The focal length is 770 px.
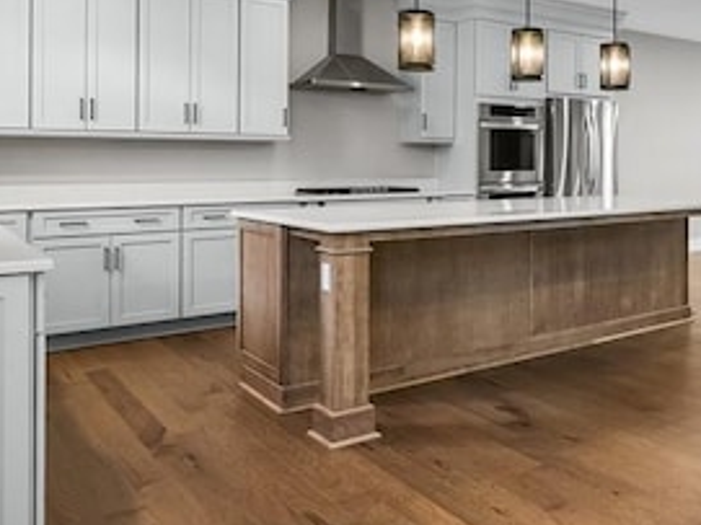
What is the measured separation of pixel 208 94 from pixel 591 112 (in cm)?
345

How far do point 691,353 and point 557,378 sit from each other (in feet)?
3.13

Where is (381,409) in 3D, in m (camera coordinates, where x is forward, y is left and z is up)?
(3.68, -0.17, -0.67)

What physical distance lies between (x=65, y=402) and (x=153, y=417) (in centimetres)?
55

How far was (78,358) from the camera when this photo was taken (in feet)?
16.3

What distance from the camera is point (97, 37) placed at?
211 inches

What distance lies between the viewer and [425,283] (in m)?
3.85

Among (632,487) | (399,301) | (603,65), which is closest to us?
(632,487)

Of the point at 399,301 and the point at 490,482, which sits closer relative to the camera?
the point at 490,482

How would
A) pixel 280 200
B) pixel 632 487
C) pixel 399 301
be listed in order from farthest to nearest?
pixel 280 200 → pixel 399 301 → pixel 632 487

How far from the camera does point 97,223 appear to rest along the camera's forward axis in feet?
16.8

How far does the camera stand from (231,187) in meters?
6.16

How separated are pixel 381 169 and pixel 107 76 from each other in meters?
2.37

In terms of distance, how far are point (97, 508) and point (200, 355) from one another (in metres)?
2.05

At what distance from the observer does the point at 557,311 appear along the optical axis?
4.32 m

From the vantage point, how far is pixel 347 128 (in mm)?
6709

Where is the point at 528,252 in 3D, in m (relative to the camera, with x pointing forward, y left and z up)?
(4.15, -0.98, 0.05)

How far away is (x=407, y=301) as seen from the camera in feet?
12.6

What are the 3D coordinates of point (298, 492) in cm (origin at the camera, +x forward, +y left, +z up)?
(284, 15, -78)

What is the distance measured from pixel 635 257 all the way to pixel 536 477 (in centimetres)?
228

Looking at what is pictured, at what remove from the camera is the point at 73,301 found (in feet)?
16.7

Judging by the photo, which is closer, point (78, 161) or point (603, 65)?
point (603, 65)
